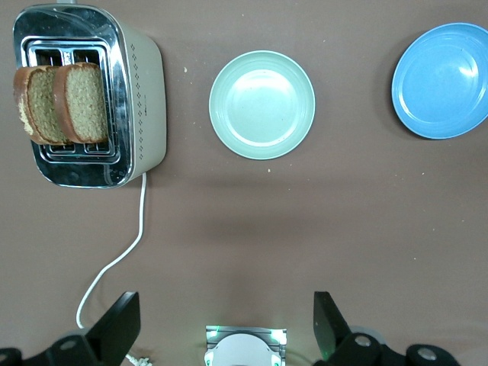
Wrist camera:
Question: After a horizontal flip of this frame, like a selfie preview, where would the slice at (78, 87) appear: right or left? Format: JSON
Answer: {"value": "right"}

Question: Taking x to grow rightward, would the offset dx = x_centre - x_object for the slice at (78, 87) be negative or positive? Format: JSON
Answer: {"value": "positive"}

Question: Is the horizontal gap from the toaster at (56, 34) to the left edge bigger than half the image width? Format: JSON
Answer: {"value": "no"}

